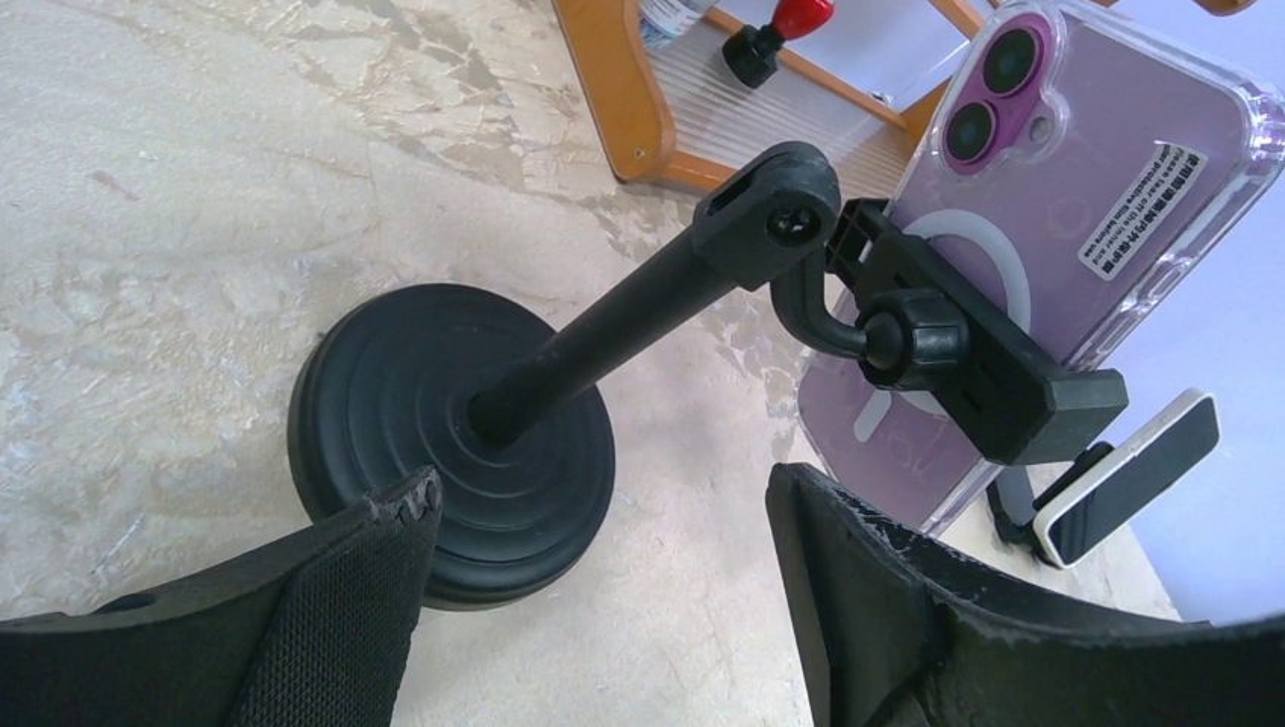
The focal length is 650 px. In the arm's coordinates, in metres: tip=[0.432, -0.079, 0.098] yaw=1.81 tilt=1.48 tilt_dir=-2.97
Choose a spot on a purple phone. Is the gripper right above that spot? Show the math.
Purple phone: at (1099, 155)
Spot straight below the gripper: (475, 564)
Error right in the picture ≈ 0.049 m
Error up in the picture ≈ 0.051 m
Picture right, in the arm's axes = (cos(yaw), sin(yaw)) = (cos(1.81), sin(1.81)) = (-0.237, 0.972)
Picture up, in the arm's axes = (-sin(yaw), cos(yaw)) = (-0.972, -0.237)
Move = error right × picture right + error up × picture up = 0.049 × (-0.237, 0.972) + 0.051 × (-0.972, -0.237) = (-0.061, 0.036) m
Target = tip + move = (0.432, -0.079) + (-0.061, 0.036) = (0.371, -0.043) m
Length of the move = √((-0.061)² + 0.036²) = 0.071 m
Lined up (within 0.02 m)? 0.071 ≥ 0.02, so no
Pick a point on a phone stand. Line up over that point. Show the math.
Phone stand: at (443, 385)
Spot straight below the gripper: (475, 564)
Error right in the picture ≈ -0.024 m
Error up in the picture ≈ 0.051 m
Picture right, in the arm's axes = (cos(yaw), sin(yaw)) = (cos(1.81), sin(1.81)) = (-0.237, 0.972)
Picture up, in the arm's axes = (-sin(yaw), cos(yaw)) = (-0.972, -0.237)
Move = error right × picture right + error up × picture up = -0.024 × (-0.237, 0.972) + 0.051 × (-0.972, -0.237) = (-0.044, -0.035) m
Target = tip + move = (0.432, -0.079) + (-0.044, -0.035) = (0.388, -0.114) m
Length of the move = √((-0.044)² + (-0.035)²) = 0.056 m
Lined up before the move (within 0.02 m)? 0.056 ≥ 0.02, so no
